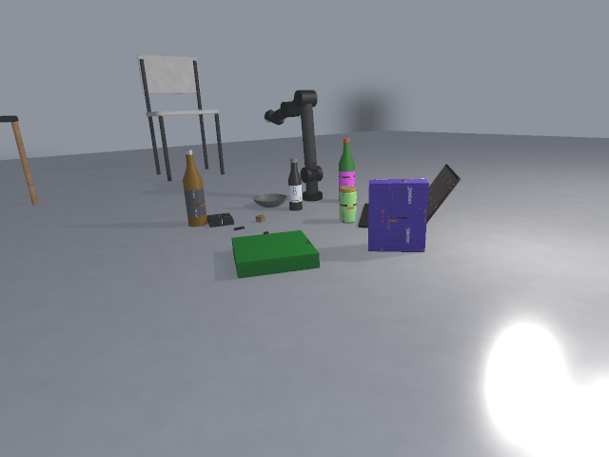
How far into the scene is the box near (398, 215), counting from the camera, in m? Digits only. 1.141
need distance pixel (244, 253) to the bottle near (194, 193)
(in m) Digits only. 0.522
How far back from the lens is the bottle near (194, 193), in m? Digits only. 1.484
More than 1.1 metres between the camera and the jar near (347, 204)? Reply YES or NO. YES.
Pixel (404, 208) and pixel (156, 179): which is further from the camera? pixel (156, 179)
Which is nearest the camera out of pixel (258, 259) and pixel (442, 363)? pixel (442, 363)
